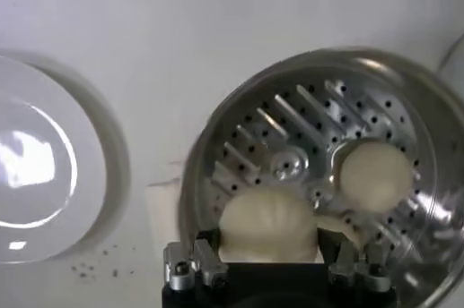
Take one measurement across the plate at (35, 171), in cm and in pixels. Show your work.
Real span: about 30.4 cm
Opposite edges: (35, 69), (35, 260)
Apparent span = 260 - 69 = 191 px
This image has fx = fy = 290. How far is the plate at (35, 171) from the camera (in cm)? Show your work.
Distance = focal length * real span / apparent span = 290 * 30.4 / 191 = 46.2 cm
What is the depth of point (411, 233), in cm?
35.8
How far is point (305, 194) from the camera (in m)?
0.343
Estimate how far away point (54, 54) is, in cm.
42.9
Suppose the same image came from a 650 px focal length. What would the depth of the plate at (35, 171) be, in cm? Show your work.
Distance = focal length * real span / apparent span = 650 * 30.4 / 191 = 103.5 cm
